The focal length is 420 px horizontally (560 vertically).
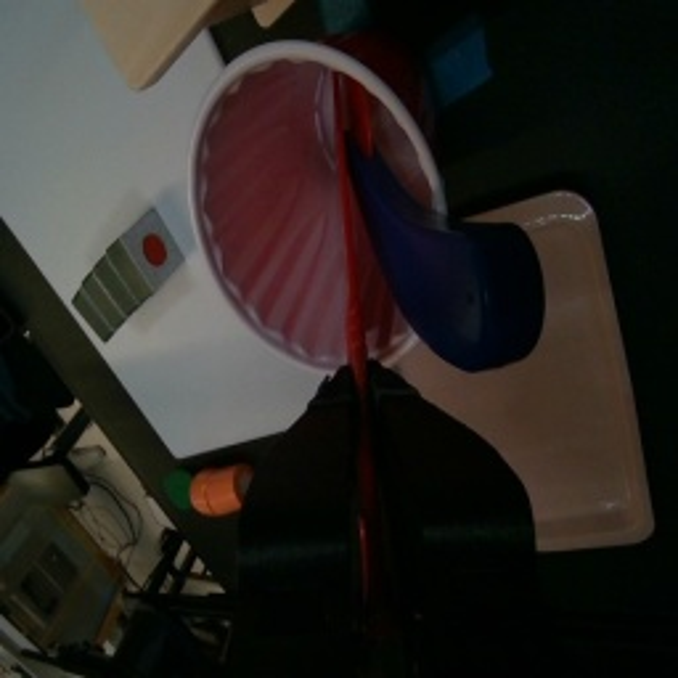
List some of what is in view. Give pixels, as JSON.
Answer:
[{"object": "red knife", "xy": [353, 308]}, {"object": "blue knife", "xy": [440, 274]}]

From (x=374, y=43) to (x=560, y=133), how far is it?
9.4 centimetres

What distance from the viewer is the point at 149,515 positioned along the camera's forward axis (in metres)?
1.55

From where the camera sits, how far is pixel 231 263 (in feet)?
0.61

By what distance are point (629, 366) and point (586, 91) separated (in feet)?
0.41

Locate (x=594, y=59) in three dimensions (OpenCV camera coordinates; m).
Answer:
(0.109, -0.090, 0.177)

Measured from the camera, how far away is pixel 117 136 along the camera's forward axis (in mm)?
274

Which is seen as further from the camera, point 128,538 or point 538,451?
point 128,538

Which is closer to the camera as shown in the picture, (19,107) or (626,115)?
(626,115)

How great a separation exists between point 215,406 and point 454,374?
225 mm

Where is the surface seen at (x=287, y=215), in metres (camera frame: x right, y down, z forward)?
(-0.026, -0.045, 0.201)

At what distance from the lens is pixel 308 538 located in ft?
0.21

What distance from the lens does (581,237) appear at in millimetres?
210

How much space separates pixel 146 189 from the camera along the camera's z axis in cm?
28.9

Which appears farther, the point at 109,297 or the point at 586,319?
the point at 109,297

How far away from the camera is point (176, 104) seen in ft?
0.82

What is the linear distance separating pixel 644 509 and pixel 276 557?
0.31 metres

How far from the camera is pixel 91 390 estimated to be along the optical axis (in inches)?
17.89
